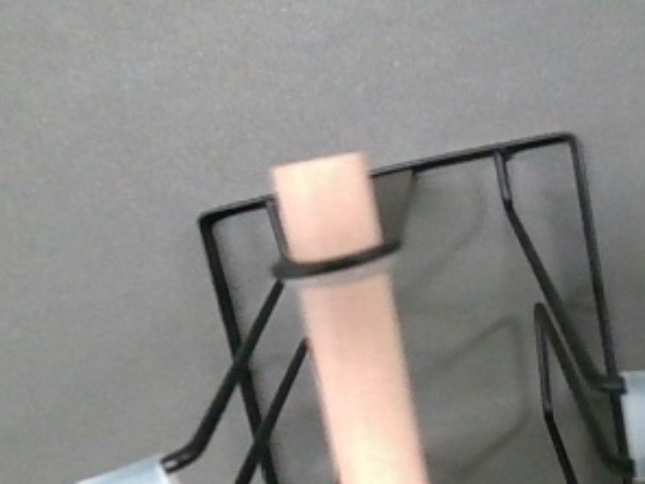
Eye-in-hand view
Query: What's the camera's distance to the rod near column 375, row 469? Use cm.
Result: 12.4 cm
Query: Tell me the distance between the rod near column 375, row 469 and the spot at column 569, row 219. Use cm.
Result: 18.6 cm
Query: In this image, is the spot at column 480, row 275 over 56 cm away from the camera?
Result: No
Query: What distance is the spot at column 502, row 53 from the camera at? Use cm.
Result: 28.6 cm
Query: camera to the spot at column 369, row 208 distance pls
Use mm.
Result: 125 mm
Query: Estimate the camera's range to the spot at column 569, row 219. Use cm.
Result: 28.8 cm
